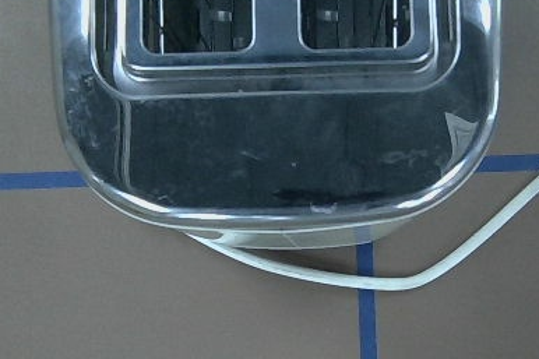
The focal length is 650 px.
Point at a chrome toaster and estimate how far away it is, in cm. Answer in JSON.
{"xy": [274, 44], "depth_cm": 21.6}
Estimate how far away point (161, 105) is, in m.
0.214
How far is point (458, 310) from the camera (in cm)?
39.3
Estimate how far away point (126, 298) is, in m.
0.395
